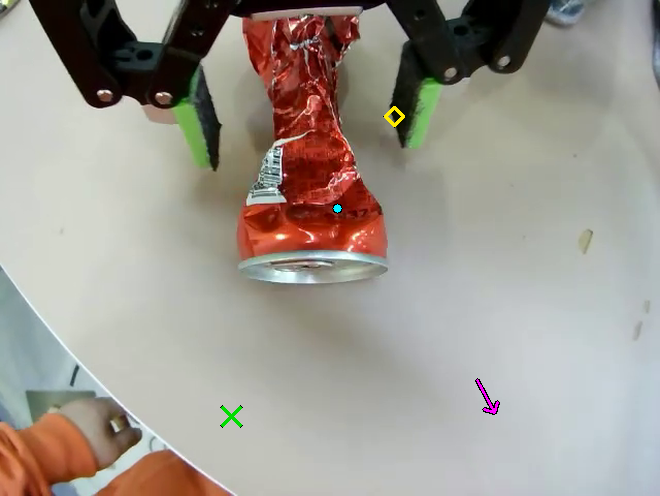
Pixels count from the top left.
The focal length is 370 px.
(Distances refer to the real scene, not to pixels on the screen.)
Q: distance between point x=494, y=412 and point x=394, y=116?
approx. 5.2 inches
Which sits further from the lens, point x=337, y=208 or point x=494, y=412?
point x=494, y=412
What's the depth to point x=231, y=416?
approx. 5.7 inches
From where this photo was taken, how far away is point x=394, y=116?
approx. 5.5 inches
